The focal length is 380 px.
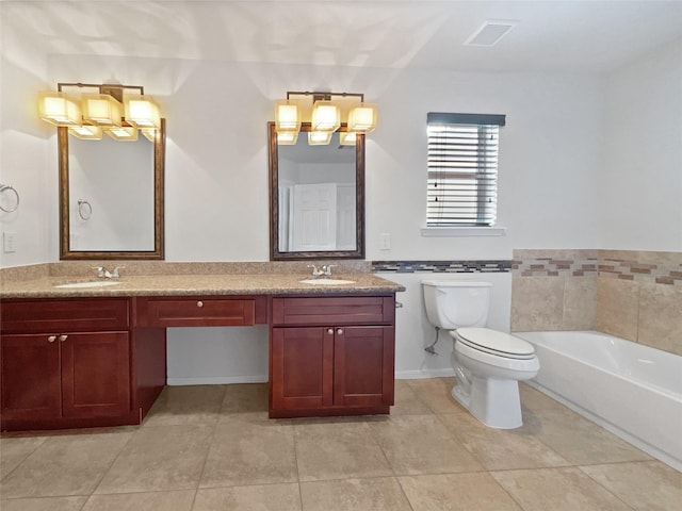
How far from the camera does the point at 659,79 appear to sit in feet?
8.32

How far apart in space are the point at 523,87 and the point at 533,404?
228 cm

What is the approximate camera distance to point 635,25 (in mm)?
2207

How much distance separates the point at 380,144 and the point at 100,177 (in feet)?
6.37

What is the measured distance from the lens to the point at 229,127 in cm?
265

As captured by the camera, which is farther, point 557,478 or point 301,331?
point 301,331

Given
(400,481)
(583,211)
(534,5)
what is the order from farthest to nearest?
(583,211) > (534,5) > (400,481)

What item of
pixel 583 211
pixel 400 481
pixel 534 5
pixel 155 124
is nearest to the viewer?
pixel 400 481

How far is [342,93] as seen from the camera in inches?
107

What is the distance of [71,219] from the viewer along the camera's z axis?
2.54 metres

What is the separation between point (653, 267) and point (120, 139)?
3.70 m

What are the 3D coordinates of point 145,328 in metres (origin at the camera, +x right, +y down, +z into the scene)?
(-1.15, 0.43, 2.23)

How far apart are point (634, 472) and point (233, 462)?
187 cm

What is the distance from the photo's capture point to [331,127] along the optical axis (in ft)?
8.46

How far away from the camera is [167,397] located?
253 centimetres

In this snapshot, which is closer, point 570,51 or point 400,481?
point 400,481

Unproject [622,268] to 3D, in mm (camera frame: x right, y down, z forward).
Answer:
(2069, 98, 2791)

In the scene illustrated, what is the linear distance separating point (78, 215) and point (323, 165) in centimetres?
169

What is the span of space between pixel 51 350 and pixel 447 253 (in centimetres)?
253

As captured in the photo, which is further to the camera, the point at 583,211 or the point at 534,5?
the point at 583,211

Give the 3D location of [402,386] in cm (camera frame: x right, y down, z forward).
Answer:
(44, 95, 273)

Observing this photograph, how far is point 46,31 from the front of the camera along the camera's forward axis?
2242 millimetres

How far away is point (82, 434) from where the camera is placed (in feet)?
6.72
